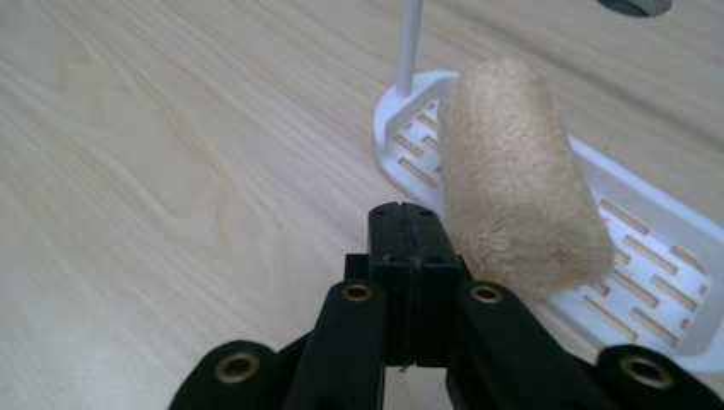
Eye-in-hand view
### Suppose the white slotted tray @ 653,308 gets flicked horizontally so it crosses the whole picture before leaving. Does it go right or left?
left

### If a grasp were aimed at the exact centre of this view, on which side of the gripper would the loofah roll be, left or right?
right

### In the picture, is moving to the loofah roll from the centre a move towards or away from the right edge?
towards

